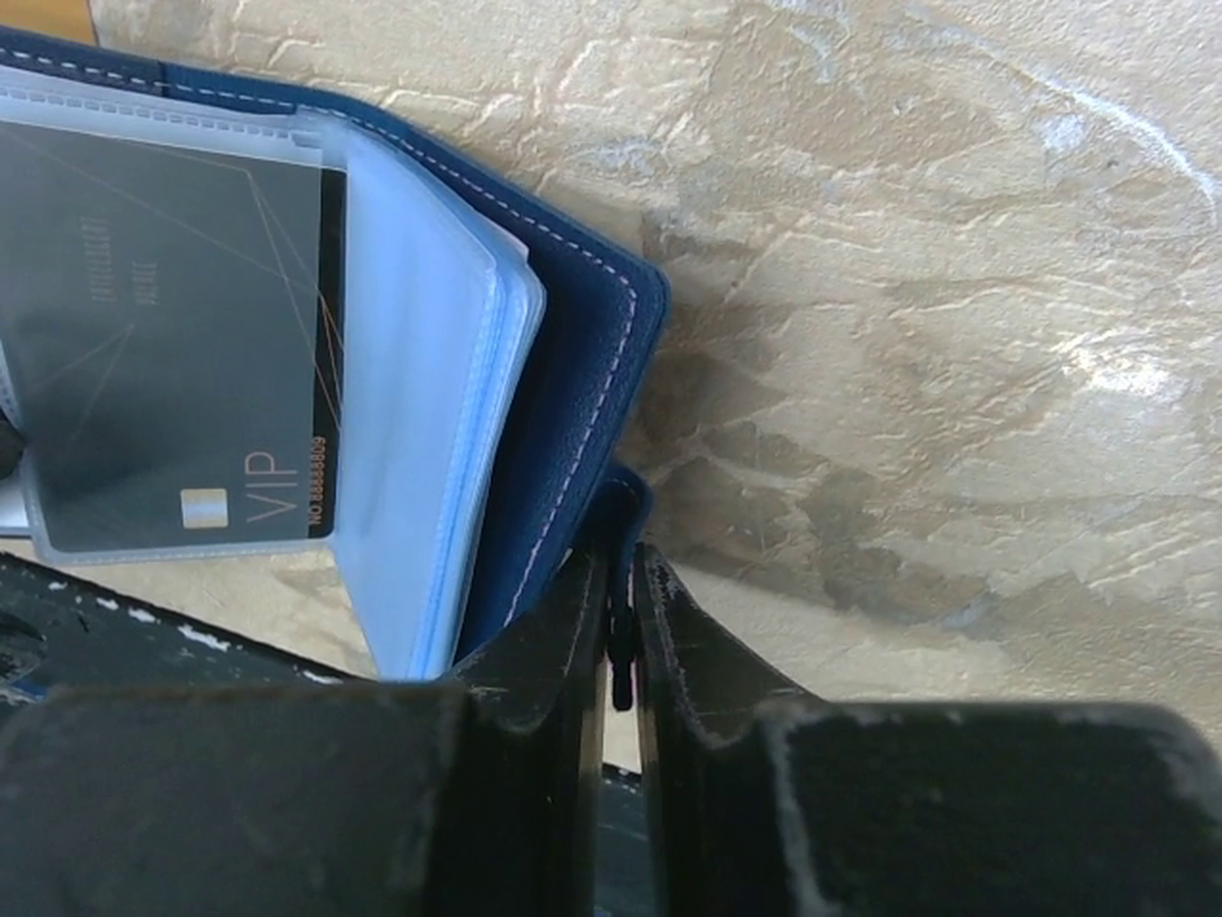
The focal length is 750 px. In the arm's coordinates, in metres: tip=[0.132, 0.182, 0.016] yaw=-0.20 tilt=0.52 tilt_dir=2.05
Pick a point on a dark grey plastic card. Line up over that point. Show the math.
Dark grey plastic card: at (172, 306)
Spot straight below the gripper: (631, 540)
Error right in the image ~ -0.071 m
Error up in the image ~ 0.052 m
Image right, in the arm's axes = (cos(yaw), sin(yaw)) = (cos(-0.20), sin(-0.20)) = (0.980, -0.199)
Image up, in the arm's axes = (-sin(yaw), cos(yaw)) = (0.199, 0.980)
Move = error right * image right + error up * image up = -0.071 * (0.980, -0.199) + 0.052 * (0.199, 0.980) = (-0.059, 0.065) m
Target = tip + move = (0.132, 0.182) + (-0.059, 0.065) = (0.073, 0.247) m
Length of the move = sqrt((-0.059)**2 + 0.065**2) = 0.088 m
Lined up already (within 0.02 m)? 0.088 >= 0.02, so no
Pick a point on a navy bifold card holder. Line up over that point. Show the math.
Navy bifold card holder: at (485, 333)
Spot straight below the gripper: (631, 540)
Error right in the image ~ -0.004 m
Error up in the image ~ 0.057 m
Image right, in the arm's axes = (cos(yaw), sin(yaw)) = (cos(-0.20), sin(-0.20)) = (0.980, -0.199)
Image up, in the arm's axes = (-sin(yaw), cos(yaw)) = (0.199, 0.980)
Move = error right * image right + error up * image up = -0.004 * (0.980, -0.199) + 0.057 * (0.199, 0.980) = (0.007, 0.057) m
Target = tip + move = (0.132, 0.182) + (0.007, 0.057) = (0.139, 0.239) m
Length of the move = sqrt(0.007**2 + 0.057**2) = 0.057 m
Lined up already (within 0.02 m)? 0.057 >= 0.02, so no
